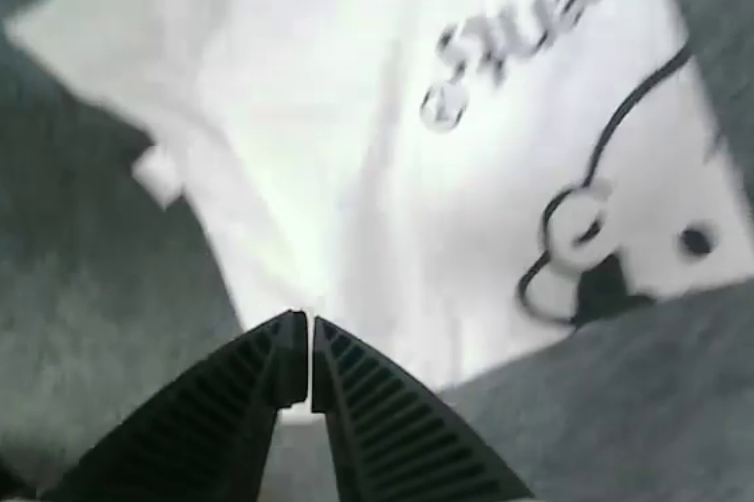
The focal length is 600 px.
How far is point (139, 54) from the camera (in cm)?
18.4
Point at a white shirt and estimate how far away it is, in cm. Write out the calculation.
Location: (443, 137)
Endpoints: (156, 200), (679, 10)
Size in pixels = √((679 − 156)² + (200 − 10)²) = 556 px
Real size ≈ 17.4 cm
Depth = focal length × real size / size in pixels = 600 × 17.4 / 556 = 18.8 cm
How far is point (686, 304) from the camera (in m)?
0.22
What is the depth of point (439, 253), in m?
0.21
